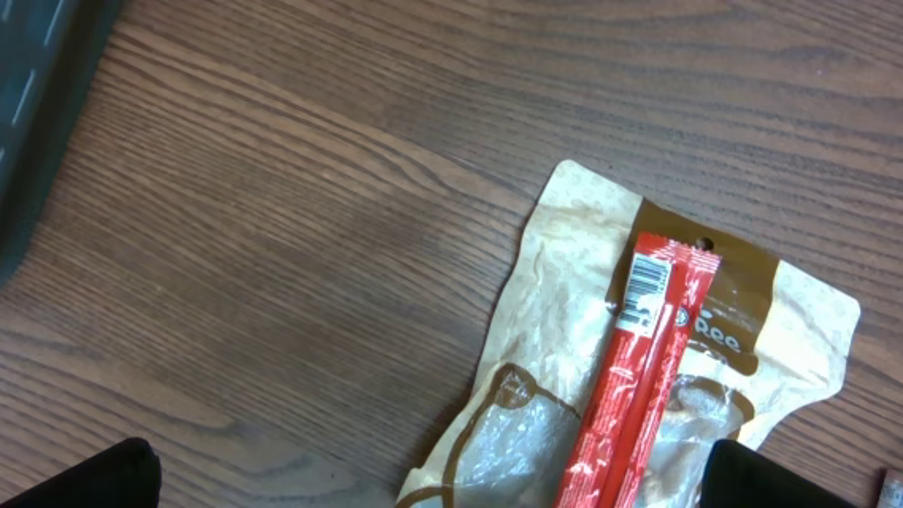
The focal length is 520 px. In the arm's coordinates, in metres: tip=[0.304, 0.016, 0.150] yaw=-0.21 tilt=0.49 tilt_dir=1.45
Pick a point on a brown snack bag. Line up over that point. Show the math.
Brown snack bag: at (762, 365)
Where the gripper would land: (436, 366)
Gap right in the image ≈ 0.144 m
Gap up in the image ≈ 0.006 m
Image right, in the arm's axes = (cos(yaw), sin(yaw)) = (cos(-0.21), sin(-0.21)) = (0.978, -0.208)
Image up, in the arm's axes = (-sin(yaw), cos(yaw)) = (0.208, 0.978)
Move = gap right * image right + gap up * image up = 0.144 * (0.978, -0.208) + 0.006 * (0.208, 0.978) = (0.142, -0.024) m
New position = tip + move = (0.304, 0.016) + (0.142, -0.024) = (0.446, -0.008) m
Distance to move = sqrt(0.142^2 + (-0.024)^2) = 0.144 m
Lined up before the move (within 0.02 m)? 0.144 >= 0.02, so no
